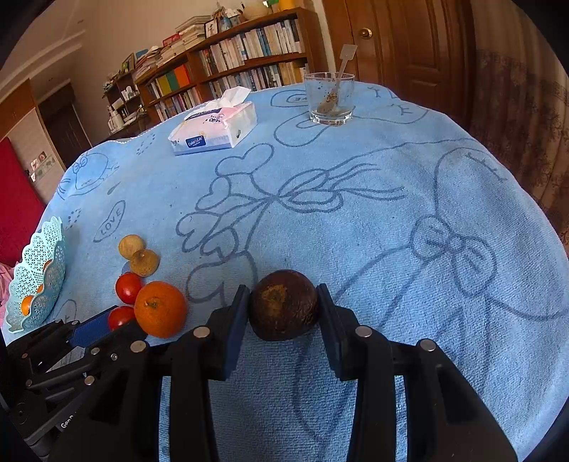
distance the spot at pixel x=401, y=291 and the spot at pixel x=177, y=224
Measure in mm. Leave out the unit. Answer: 210
distance the spot at pixel x=429, y=231 and the spot at pixel x=220, y=316
Measure in mm. Leave out the unit. Answer: 152
distance the spot at pixel x=151, y=327 and the spot at pixel x=258, y=331
Measure in mm. Leave out the unit. Answer: 73
Compared with the spot at pixel x=351, y=314, is the spot at pixel x=177, y=224 farther from the camera? Answer: Yes.
